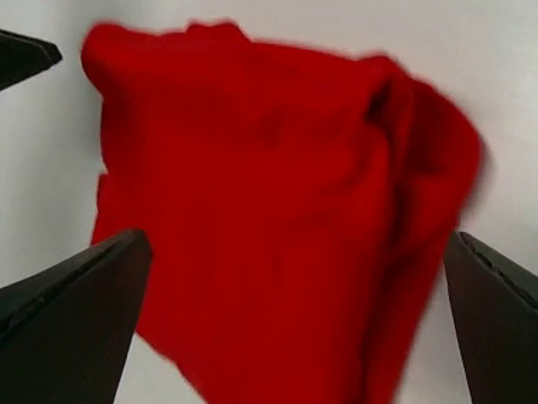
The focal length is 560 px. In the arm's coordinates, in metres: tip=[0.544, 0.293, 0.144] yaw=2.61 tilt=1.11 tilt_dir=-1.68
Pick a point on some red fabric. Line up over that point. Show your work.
Red fabric: at (295, 181)
Where the gripper would land: (482, 234)
Error right in the image ≈ -0.077 m
Error up in the image ≈ 0.024 m
Image right, in the arm's axes = (cos(yaw), sin(yaw)) = (cos(2.61), sin(2.61)) = (-0.862, 0.507)
Image up, in the arm's axes = (-sin(yaw), cos(yaw)) = (-0.507, -0.862)
Move = error right × image right + error up × image up = -0.077 × (-0.862, 0.507) + 0.024 × (-0.507, -0.862) = (0.054, -0.060) m
New position = tip + move = (0.544, 0.293) + (0.054, -0.060) = (0.598, 0.233) m
Distance to move = √(0.054² + (-0.060)²) = 0.081 m
Already lined up (within 0.02 m)? 0.081 ≥ 0.02, so no
